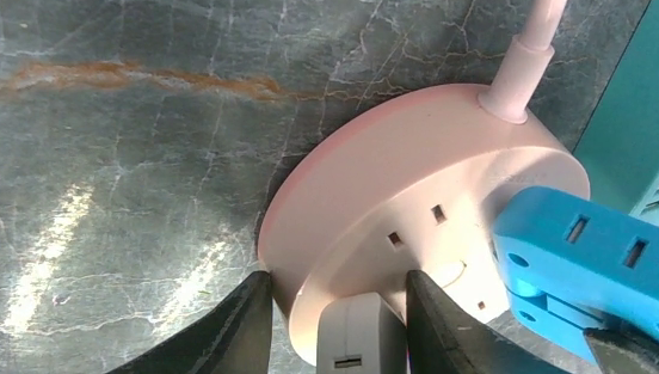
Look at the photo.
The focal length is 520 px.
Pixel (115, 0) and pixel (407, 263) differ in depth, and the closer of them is pixel (115, 0).
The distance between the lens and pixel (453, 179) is 12.2 cm.
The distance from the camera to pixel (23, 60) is 9.7 cm.
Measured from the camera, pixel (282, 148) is 13.4 cm away.
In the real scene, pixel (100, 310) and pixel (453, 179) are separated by 10.7 cm, point to point.
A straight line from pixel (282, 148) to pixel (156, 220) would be 3.8 cm long.
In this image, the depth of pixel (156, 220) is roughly 13.5 cm.
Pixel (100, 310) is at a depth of 15.0 cm.
